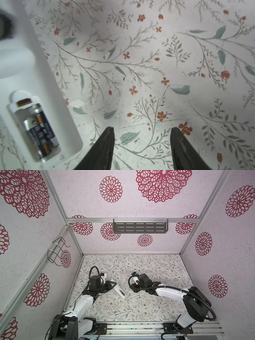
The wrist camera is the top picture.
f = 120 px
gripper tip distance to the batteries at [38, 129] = 101 millimetres
